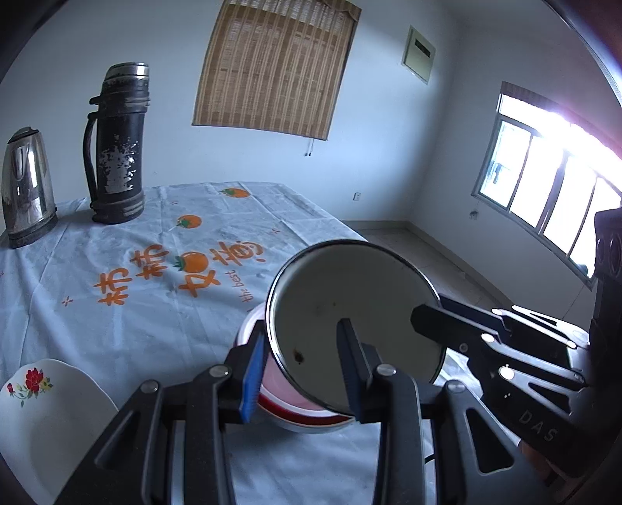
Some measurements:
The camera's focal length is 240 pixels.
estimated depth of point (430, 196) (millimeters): 2934
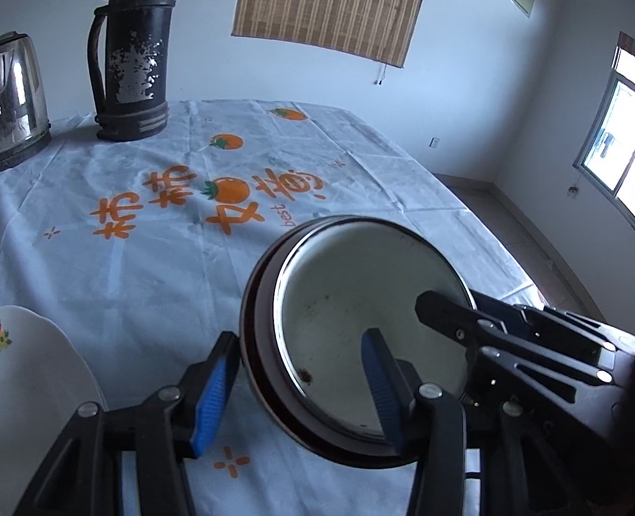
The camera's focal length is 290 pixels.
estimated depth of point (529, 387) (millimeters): 65
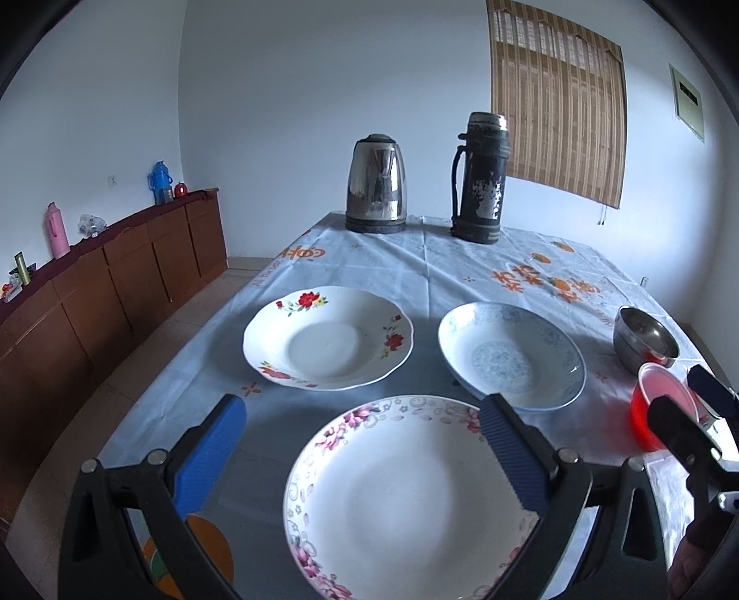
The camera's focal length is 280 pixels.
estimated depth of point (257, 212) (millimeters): 2113
